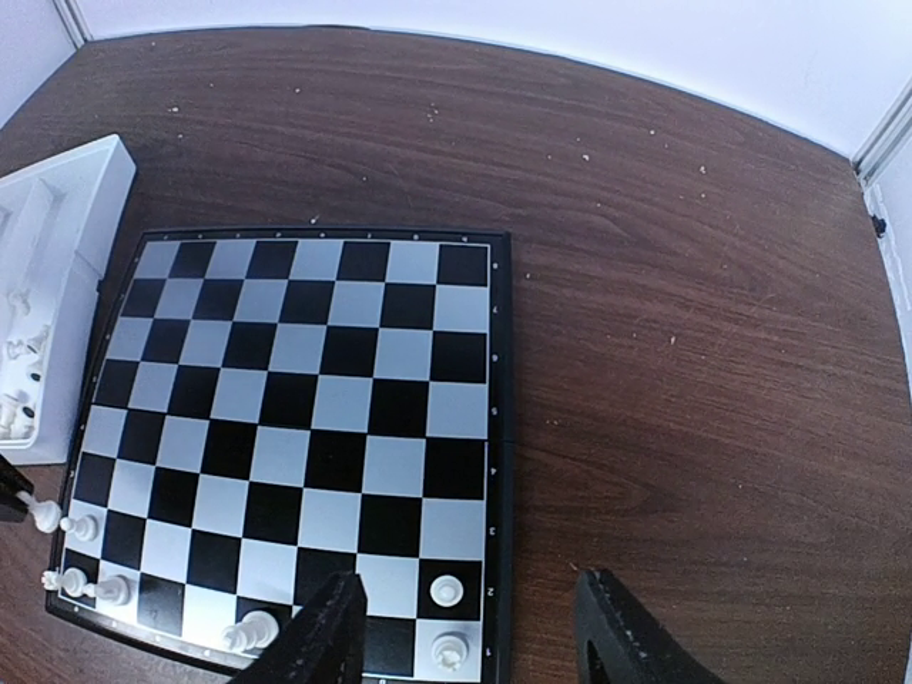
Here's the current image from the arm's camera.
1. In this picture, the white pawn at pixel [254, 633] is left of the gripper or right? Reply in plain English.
Left, I think.
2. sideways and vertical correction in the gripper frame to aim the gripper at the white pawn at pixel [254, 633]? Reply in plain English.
Aligning the claw with the white pawn at pixel [254, 633] in the tool frame takes 0.098 m left and 0.109 m down.
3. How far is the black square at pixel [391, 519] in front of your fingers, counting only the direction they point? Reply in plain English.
0.114 m or so.
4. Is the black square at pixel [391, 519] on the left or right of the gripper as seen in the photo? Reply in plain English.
Left for the black square at pixel [391, 519].
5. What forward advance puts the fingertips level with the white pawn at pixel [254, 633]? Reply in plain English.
Estimated 0.047 m.
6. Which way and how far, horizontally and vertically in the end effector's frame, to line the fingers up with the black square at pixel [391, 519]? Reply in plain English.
It's 0.039 m left and 0.091 m down in the gripper's frame.
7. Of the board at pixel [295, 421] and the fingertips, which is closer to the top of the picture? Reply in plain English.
The board at pixel [295, 421] is closer to the top edge than the fingertips.
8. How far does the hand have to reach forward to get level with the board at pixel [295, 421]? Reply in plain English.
Approximately 0.151 m.
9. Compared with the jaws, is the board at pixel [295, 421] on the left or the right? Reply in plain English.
That's left.
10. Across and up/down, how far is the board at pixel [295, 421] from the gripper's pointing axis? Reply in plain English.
To center the board at pixel [295, 421] on the tool axis, the gripper moves 0.094 m left and 0.056 m down.
